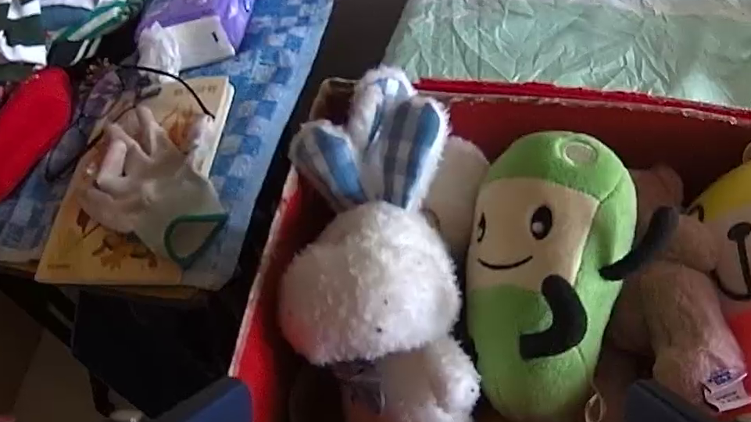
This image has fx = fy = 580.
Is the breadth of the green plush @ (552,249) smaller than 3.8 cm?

no

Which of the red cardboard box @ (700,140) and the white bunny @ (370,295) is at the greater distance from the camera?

red cardboard box

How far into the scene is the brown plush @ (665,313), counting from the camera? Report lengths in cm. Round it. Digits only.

25

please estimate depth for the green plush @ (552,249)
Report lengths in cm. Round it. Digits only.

24

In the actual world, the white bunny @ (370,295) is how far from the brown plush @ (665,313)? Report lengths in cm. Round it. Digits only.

13

